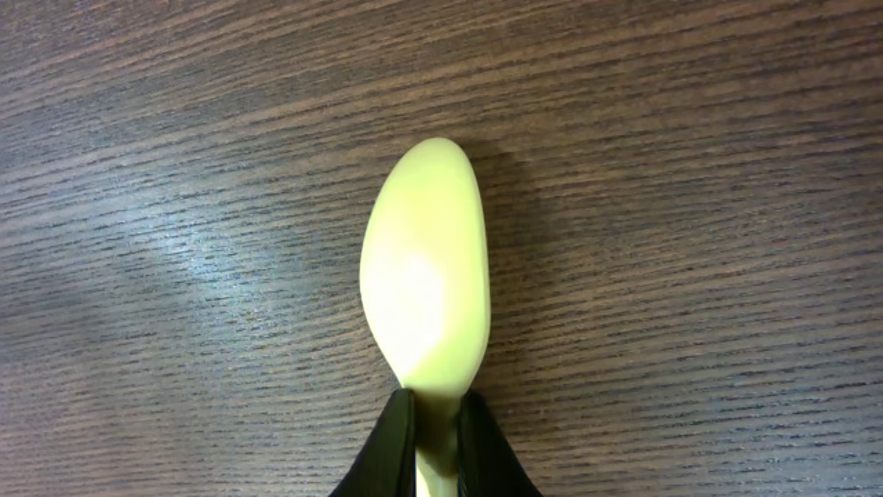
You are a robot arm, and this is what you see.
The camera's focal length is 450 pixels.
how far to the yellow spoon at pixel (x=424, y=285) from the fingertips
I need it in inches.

1.1 in

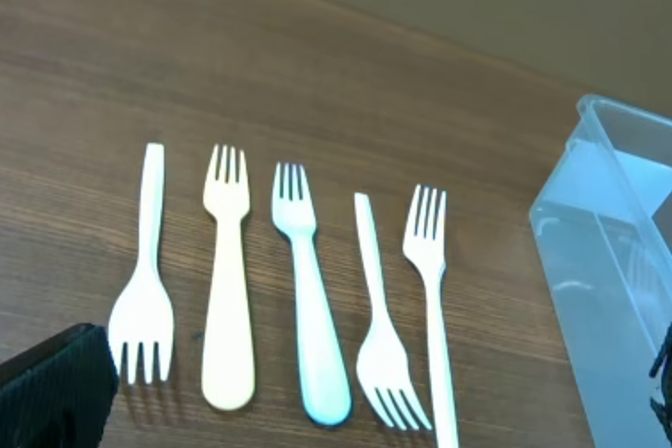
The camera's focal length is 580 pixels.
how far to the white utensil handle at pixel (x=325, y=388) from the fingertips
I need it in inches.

7.2 in

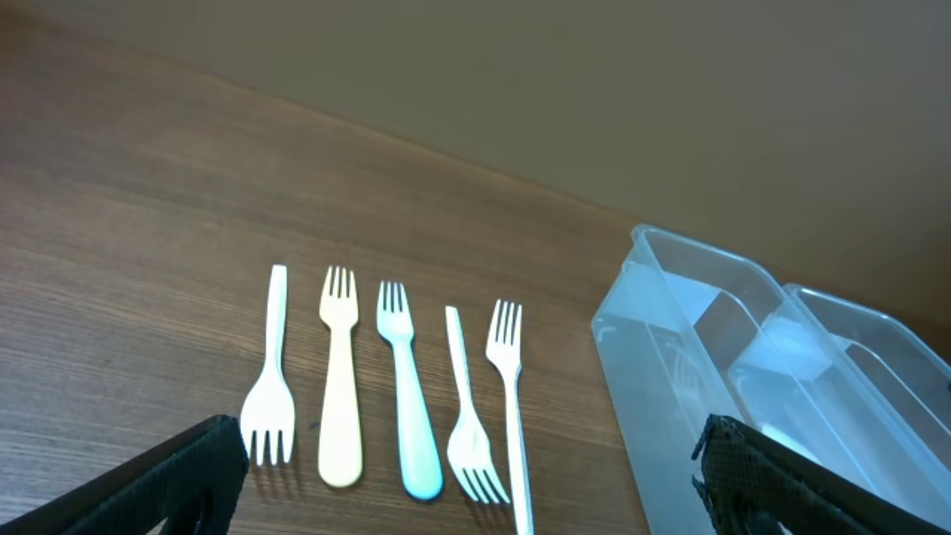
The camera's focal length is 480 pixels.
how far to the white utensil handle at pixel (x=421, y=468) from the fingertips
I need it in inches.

7.2 in

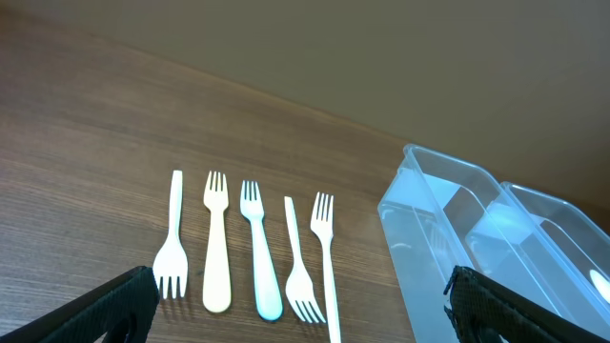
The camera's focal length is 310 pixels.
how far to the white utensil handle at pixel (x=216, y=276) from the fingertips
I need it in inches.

7.5 in

